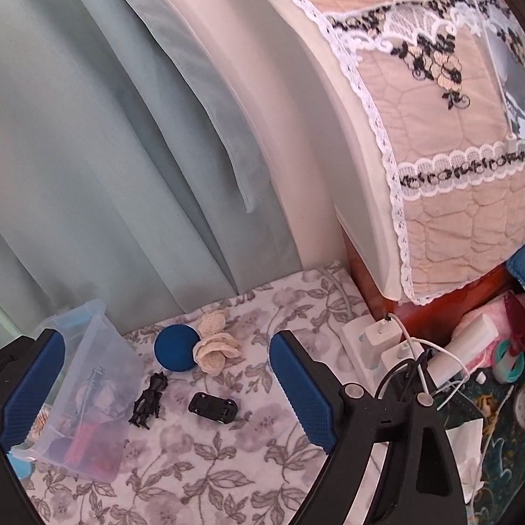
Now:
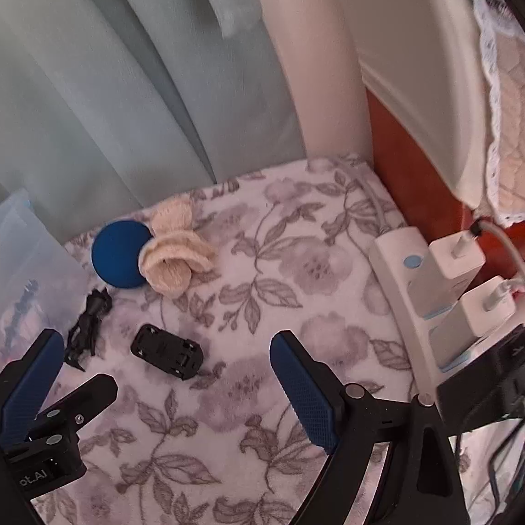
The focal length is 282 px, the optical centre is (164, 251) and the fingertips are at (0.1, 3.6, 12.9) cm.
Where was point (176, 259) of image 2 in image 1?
[216, 351]
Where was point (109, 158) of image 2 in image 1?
[164, 280]
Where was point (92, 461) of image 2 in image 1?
[160, 487]
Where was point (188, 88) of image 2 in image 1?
[222, 236]
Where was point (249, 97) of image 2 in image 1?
[261, 236]
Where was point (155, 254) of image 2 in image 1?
[205, 348]
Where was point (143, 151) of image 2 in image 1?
[189, 276]
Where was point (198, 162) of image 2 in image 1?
[227, 282]
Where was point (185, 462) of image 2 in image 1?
[229, 474]
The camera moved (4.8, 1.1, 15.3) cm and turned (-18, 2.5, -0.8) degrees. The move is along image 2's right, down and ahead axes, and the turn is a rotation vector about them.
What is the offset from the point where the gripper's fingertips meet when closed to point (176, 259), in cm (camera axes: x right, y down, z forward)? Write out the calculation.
Match in image 1: (216, 351)
Lens distortion: too large to triangulate
Estimated depth ≈ 29.3 cm
Right of the camera = (x - centre x) · depth / focal length = (176 - 164) · 29.3 / 282 = 1.2 cm
Down from the camera = (y - centre y) · depth / focal length = (259 - 251) · 29.3 / 282 = 0.8 cm
Offset = (right, down, depth) - fingertips = (1.2, 0.8, 29.3) - (0.1, 3.6, 12.9) = (1.1, -2.8, 16.4) cm
Between the fingers? no
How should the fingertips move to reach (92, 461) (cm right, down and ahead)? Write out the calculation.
Match in image 1: (160, 487)
Lens distortion: too large to triangulate
Estimated depth ≈ 21.4 cm
Right of the camera ≈ -7.0 cm
Down from the camera ≈ 20.6 cm
Offset = (right, down, depth) - fingertips = (-7.0, 20.6, 21.4) - (0.1, 3.6, 12.9) = (-7.1, 17.0, 8.5) cm
Between the fingers? no
